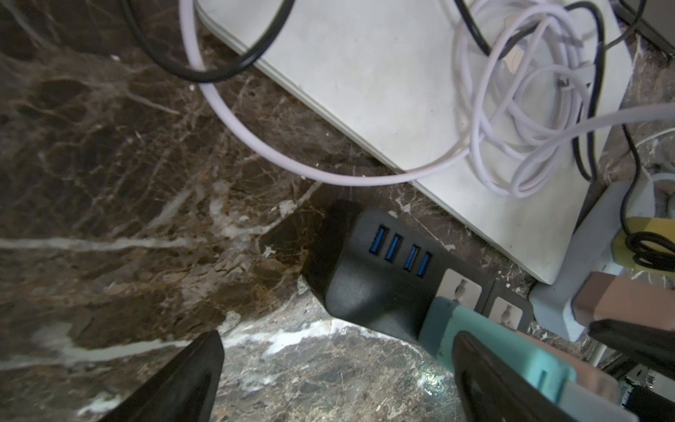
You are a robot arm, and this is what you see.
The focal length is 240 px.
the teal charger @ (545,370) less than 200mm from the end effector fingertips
Yes
